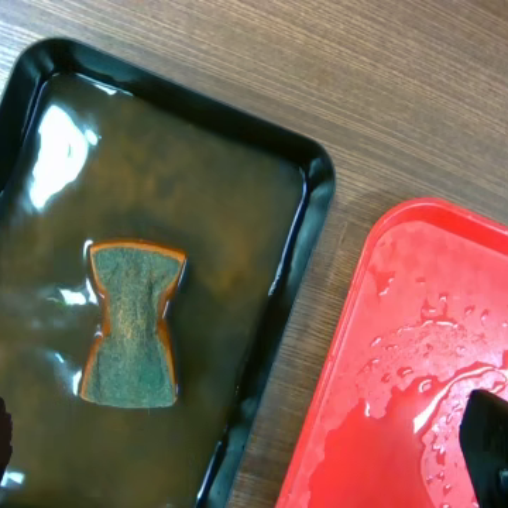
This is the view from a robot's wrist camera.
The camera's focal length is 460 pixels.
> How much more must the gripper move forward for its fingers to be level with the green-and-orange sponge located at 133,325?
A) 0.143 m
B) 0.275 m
A
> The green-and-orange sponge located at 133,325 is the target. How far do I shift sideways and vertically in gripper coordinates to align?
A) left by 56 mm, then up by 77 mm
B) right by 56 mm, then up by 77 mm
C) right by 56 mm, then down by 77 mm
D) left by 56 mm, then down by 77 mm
D
